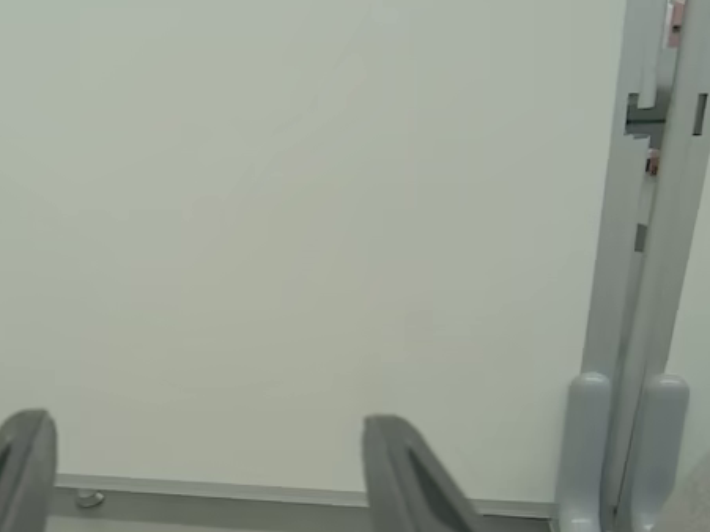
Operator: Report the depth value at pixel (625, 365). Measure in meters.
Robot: Approximately 0.815 m.
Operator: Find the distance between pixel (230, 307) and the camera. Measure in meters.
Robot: Approximately 0.815 m.
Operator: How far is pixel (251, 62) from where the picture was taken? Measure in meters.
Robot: Approximately 0.743 m.
